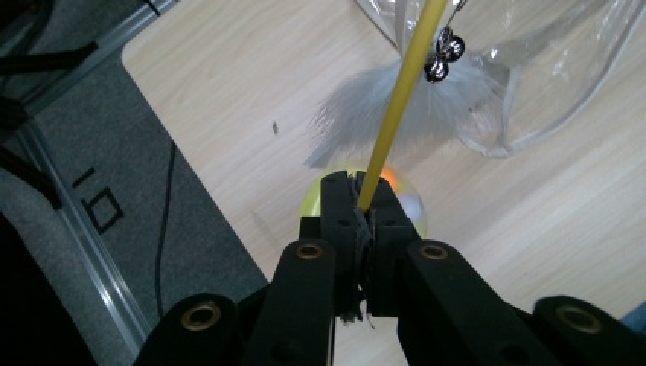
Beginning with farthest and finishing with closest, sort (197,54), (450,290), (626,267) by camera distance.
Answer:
(197,54), (626,267), (450,290)

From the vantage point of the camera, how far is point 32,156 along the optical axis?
45.01 inches

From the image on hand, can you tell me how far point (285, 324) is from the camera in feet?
0.175

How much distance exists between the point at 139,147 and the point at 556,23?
1.147 metres

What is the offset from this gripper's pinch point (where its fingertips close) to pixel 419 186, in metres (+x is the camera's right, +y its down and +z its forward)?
(0.098, -0.004, 0.255)

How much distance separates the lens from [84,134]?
3.721ft

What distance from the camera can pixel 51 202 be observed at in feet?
3.612

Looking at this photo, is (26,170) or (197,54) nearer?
(197,54)

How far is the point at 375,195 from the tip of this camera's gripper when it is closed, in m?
0.009

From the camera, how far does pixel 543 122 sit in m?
0.359

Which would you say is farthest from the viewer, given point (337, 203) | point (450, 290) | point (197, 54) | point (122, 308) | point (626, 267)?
point (122, 308)

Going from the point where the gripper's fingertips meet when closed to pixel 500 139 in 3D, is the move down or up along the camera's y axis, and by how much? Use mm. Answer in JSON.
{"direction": "up", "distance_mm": 44}

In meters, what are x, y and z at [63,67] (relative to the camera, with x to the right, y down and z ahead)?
(-0.894, -0.397, 1.127)

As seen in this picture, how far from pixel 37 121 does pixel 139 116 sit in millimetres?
395

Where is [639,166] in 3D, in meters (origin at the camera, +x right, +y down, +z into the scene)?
(0.330, -0.017, 0.343)

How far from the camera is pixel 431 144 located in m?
0.371

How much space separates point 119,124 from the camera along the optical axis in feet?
3.676

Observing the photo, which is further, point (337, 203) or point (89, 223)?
point (89, 223)

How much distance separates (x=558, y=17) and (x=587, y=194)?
0.652ft

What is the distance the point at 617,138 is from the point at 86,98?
1.416m

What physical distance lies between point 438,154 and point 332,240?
312 mm

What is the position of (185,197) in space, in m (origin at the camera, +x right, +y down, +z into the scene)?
(-0.445, 0.046, 1.065)

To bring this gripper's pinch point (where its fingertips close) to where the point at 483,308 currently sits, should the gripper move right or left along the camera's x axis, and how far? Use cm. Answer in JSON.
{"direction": "right", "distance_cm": 1.8}

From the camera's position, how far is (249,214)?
39.0 cm

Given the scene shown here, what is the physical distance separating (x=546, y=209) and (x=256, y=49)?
1.240 feet

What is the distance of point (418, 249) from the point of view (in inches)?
2.99
